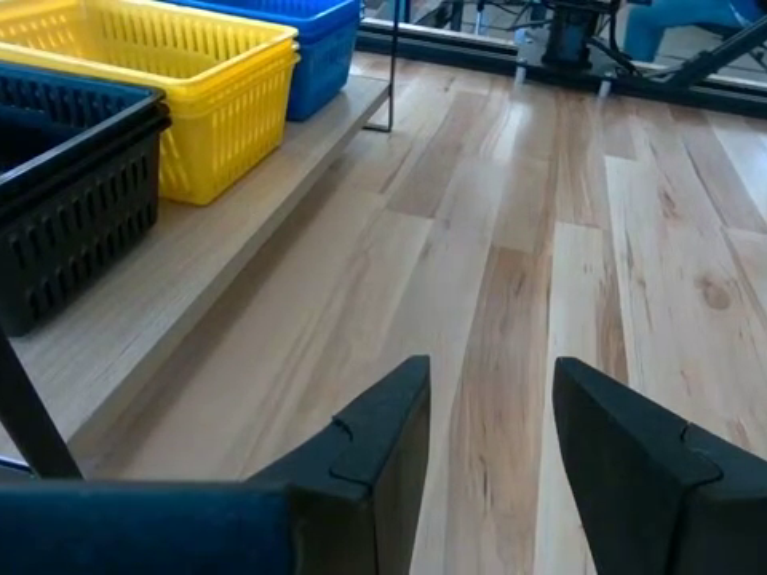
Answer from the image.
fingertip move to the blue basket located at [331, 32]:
left 10 cm, then up 10 cm, then forward 30 cm
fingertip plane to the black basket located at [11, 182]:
7 cm
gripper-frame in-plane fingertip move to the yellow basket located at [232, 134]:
left 12 cm, then up 4 cm
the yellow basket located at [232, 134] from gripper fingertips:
22 cm
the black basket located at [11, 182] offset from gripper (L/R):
left 15 cm
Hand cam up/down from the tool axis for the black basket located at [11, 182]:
up
